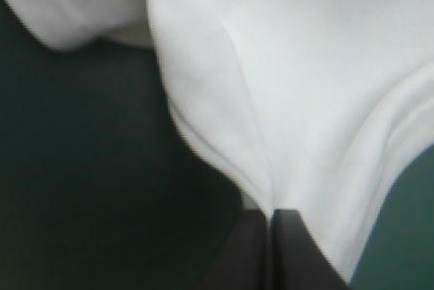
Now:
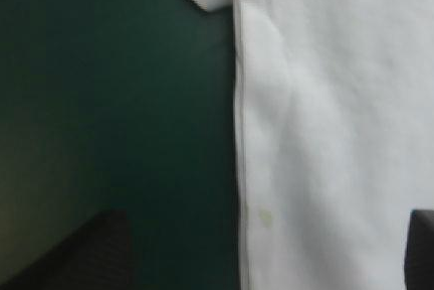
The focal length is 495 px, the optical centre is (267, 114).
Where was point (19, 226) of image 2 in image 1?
out of view
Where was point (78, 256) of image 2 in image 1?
on the gripper
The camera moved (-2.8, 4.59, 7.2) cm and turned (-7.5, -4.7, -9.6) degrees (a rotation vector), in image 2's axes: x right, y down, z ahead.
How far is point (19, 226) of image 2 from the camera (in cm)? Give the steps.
Match in image 1: out of view, so can't triangulate
Depth by eye ≈ 15.5 cm
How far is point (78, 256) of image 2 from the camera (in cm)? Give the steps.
Match in image 1: it moves with the camera, so can't triangulate
Depth by eye ≈ 9.3 cm
